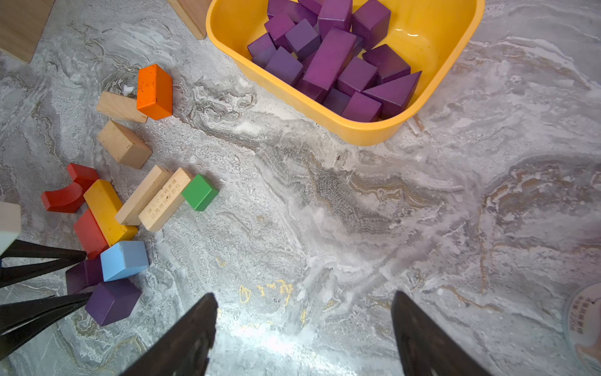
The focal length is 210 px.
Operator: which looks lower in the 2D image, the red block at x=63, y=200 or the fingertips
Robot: The fingertips
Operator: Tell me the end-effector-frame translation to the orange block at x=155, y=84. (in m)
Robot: 0.194 m left, 0.074 m up and 0.239 m forward
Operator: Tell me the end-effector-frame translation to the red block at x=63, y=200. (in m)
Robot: 0.321 m left, 0.057 m down and 0.180 m forward
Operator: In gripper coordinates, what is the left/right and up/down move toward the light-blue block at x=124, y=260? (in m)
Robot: 0.192 m left and 0.082 m down
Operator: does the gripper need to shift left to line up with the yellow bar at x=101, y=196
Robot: Yes
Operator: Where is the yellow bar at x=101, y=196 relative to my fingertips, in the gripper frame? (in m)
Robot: 0.260 m left, 0.047 m down and 0.173 m forward
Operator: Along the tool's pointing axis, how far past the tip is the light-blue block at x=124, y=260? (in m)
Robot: 0.105 m
